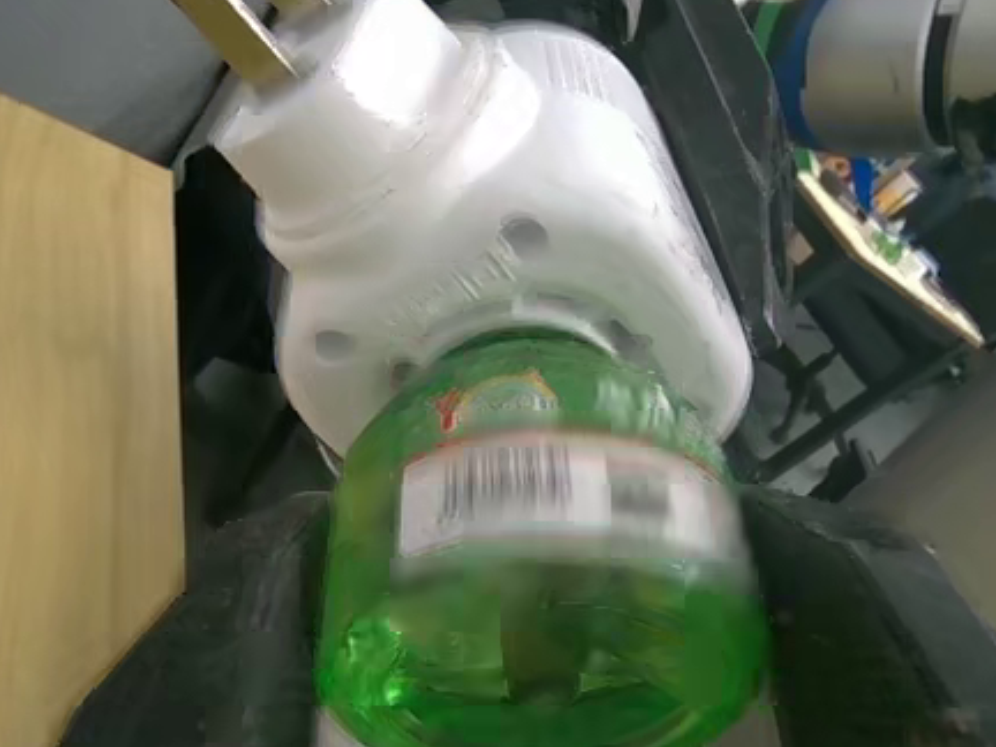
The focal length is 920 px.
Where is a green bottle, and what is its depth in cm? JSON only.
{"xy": [542, 614], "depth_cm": 8.1}
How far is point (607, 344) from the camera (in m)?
0.110
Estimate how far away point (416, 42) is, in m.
0.096
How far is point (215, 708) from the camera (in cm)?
6.2
